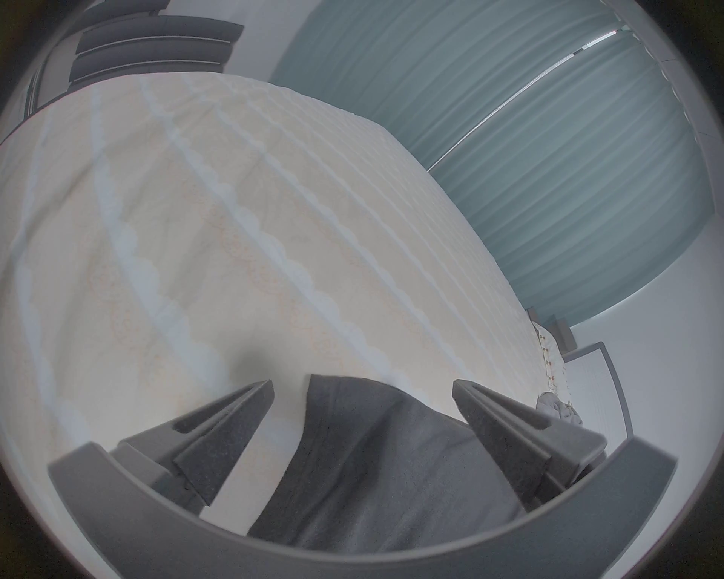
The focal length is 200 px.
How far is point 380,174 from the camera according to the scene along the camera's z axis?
350 mm

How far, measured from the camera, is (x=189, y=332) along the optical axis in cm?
7.6

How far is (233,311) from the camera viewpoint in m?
0.095

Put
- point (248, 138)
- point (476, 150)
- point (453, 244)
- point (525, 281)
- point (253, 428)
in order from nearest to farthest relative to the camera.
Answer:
point (253, 428) → point (248, 138) → point (453, 244) → point (476, 150) → point (525, 281)

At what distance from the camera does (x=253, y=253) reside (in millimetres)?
117

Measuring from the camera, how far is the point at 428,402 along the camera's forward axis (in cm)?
15.3

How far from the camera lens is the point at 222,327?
0.087 m

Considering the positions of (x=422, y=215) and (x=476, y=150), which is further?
(x=476, y=150)

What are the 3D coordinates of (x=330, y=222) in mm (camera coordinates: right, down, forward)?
(-29, -63, 180)

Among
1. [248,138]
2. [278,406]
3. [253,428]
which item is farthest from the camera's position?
[248,138]

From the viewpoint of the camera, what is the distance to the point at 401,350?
0.161 metres

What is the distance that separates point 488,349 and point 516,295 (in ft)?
4.524

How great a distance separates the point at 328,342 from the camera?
0.406 ft

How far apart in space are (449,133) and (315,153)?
121.0cm

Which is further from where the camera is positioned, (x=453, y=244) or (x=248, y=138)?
(x=453, y=244)

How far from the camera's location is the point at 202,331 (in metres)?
0.080

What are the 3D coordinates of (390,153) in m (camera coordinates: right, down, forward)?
(0.096, -0.431, 0.544)

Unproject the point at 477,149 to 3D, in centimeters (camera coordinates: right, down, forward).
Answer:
(71.1, -85.0, 91.6)

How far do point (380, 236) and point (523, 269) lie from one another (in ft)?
4.829

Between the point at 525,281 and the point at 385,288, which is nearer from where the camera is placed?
the point at 385,288

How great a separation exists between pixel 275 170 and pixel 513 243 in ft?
4.841

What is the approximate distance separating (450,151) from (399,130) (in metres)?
0.367
